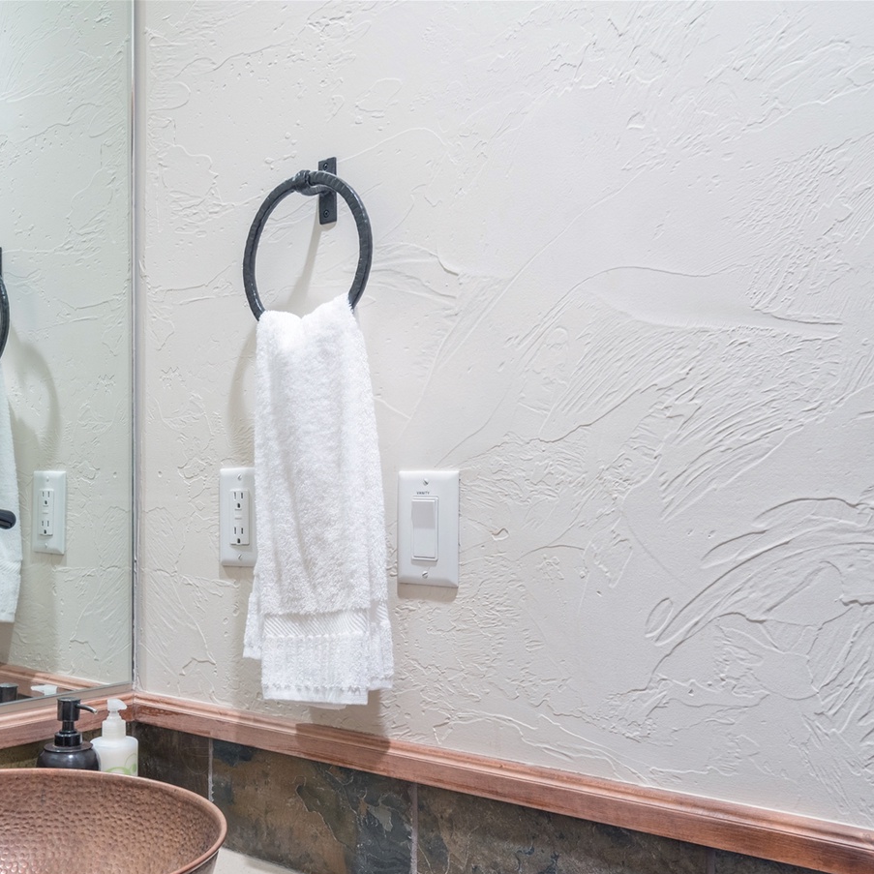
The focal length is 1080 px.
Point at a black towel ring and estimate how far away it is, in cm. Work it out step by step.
Pixel: (309, 190)
Endpoints: (241, 273), (360, 197)
Size in pixels = sqrt((360 - 241)**2 + (273 - 197)**2) = 141 px
True size ~ 15.0 cm
Depth = focal length * true size / size in pixels = 1080 * 15.0 / 141 = 114.9 cm
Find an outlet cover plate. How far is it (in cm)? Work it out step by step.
Pixel: (437, 523)
Endpoints: (428, 472), (431, 587)
Size in pixels = sqrt((431 - 428)**2 + (587 - 472)**2) = 115 px
True size ~ 11.4 cm
Depth = focal length * true size / size in pixels = 1080 * 11.4 / 115 = 107.1 cm
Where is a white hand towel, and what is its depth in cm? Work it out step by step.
Pixel: (317, 514)
Endpoints: (312, 314), (324, 703)
Size in pixels = sqrt((324 - 312)**2 + (703 - 314)**2) = 389 px
True size ~ 39.1 cm
Depth = focal length * true size / size in pixels = 1080 * 39.1 / 389 = 108.6 cm
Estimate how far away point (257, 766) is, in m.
1.22
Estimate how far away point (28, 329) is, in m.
1.31
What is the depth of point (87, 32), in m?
1.36
